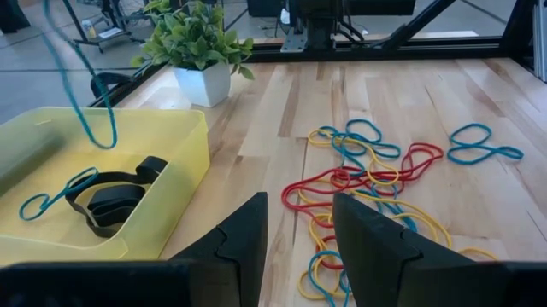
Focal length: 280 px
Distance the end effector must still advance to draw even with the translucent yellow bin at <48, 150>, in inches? roughly 10.3 in
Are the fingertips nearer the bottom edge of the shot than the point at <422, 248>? no
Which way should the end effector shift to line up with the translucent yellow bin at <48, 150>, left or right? left
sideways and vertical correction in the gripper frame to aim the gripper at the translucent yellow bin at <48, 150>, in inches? left 12.8 in, down 2.6 in
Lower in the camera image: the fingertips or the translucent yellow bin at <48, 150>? the fingertips
